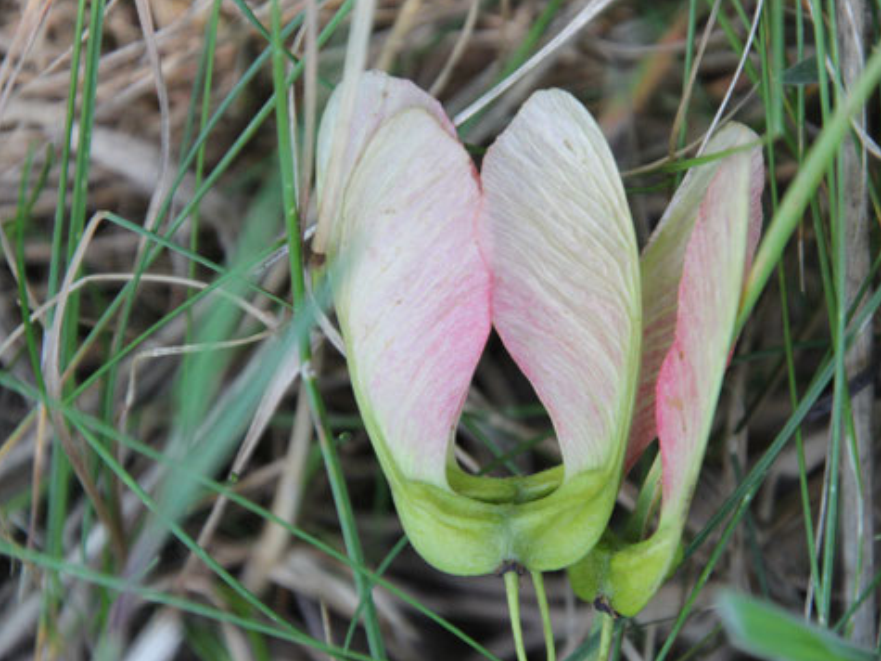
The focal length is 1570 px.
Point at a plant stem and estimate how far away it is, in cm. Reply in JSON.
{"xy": [548, 635], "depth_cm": 10.6}
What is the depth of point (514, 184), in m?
0.105
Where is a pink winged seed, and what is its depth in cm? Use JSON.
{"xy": [566, 272], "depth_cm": 10.5}
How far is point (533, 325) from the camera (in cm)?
10.8
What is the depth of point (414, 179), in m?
0.104
